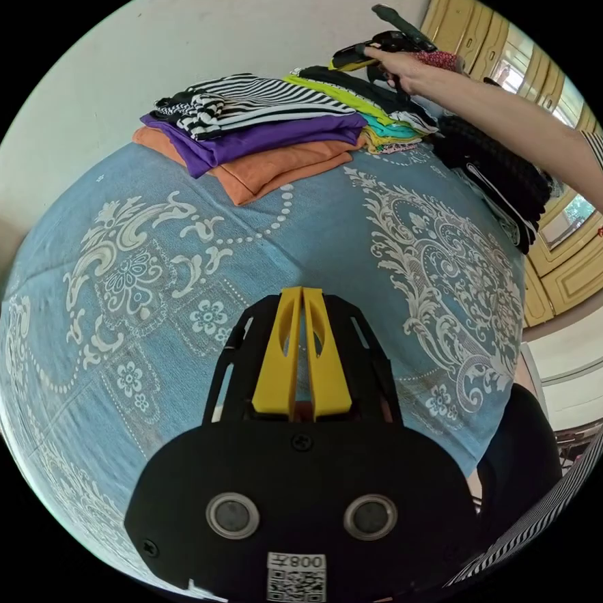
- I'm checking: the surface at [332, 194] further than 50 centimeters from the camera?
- no
